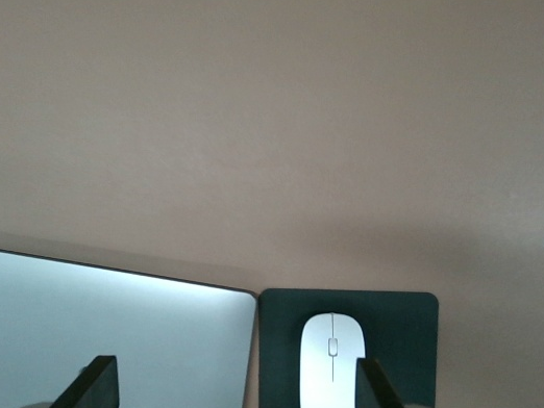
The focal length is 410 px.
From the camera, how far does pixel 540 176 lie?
1.176ft

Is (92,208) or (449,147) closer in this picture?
(449,147)

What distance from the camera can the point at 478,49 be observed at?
14.33 inches

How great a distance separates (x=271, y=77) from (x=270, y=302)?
21.0 cm

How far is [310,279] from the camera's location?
0.38 m

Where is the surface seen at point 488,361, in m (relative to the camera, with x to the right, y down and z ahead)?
(0.196, 0.143, 0.361)

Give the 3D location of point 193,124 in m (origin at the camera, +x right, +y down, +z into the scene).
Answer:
(-0.075, -0.075, 0.386)

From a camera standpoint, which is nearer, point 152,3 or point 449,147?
point 449,147

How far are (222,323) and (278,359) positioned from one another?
0.07m

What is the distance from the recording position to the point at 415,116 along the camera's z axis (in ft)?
1.21

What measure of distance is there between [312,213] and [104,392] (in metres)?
0.27

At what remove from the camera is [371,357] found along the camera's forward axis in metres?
0.37

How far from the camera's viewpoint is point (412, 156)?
36.8 cm

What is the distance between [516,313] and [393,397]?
0.30 meters

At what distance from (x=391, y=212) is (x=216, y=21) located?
24.1 cm

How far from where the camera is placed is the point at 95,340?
0.38 m

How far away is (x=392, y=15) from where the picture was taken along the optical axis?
371 millimetres

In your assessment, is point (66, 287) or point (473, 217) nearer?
point (473, 217)

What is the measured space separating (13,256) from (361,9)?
408mm

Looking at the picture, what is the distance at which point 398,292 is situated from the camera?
14.48 inches

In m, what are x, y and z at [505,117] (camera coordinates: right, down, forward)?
(0.205, -0.076, 0.362)
